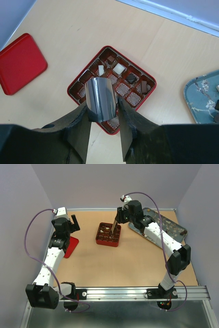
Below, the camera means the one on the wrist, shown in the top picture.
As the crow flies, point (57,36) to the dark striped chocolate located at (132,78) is 12.6 inches.
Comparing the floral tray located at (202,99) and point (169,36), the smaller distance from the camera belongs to the floral tray located at (202,99).
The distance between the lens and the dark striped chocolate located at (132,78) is 15.2 inches.
